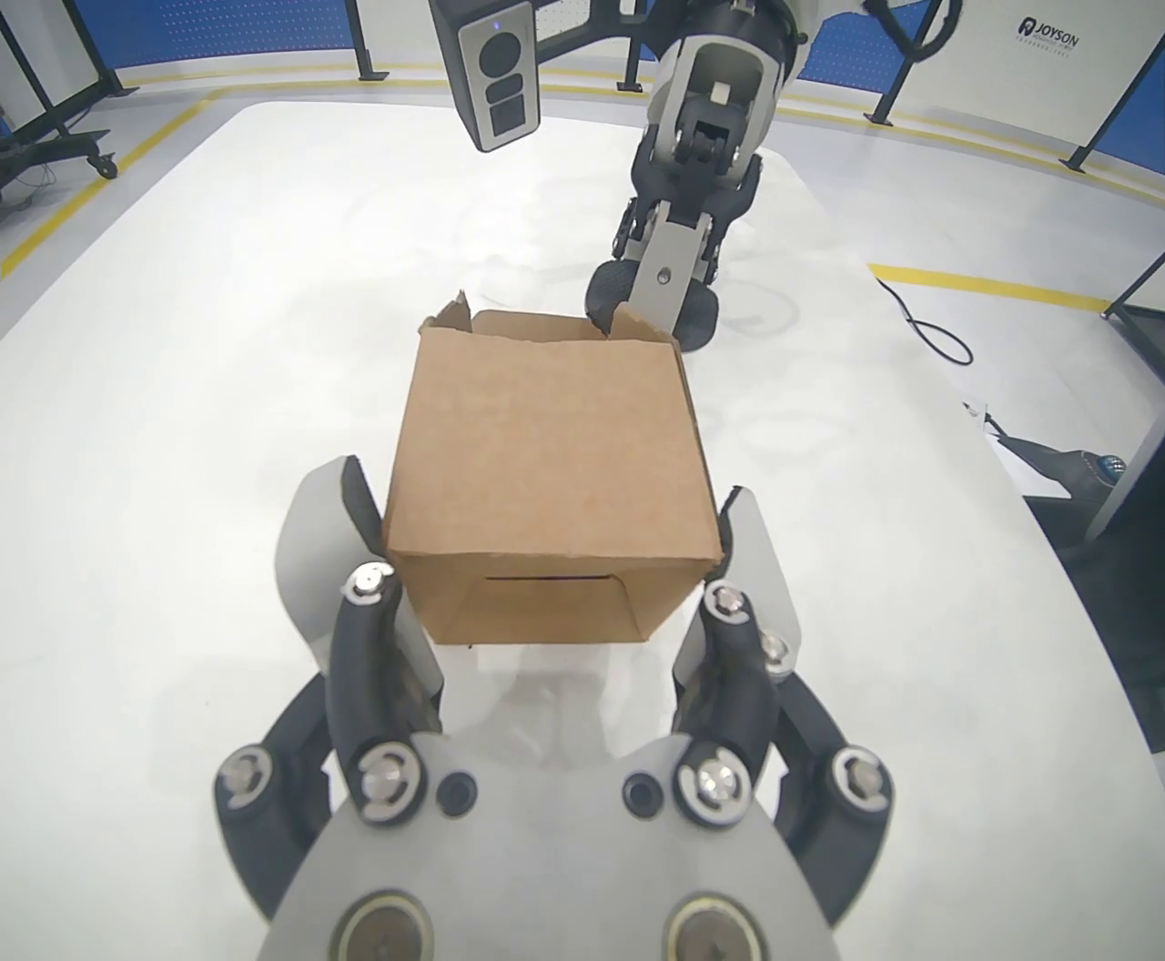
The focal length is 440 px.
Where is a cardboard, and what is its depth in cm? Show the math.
Position in the image: (552, 509)
Opposite edges: (393, 471), (705, 466)
Size in the image = sqrt((705 - 393)^2 + (471 - 466)^2) = 312 px
Real size ≈ 7.8 cm
Distance = focal length * real size / size in the image = 440 * 7.8 / 312 = 11.0 cm
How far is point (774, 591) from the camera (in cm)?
9.6
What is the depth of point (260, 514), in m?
0.182
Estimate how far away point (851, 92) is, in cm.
236.2
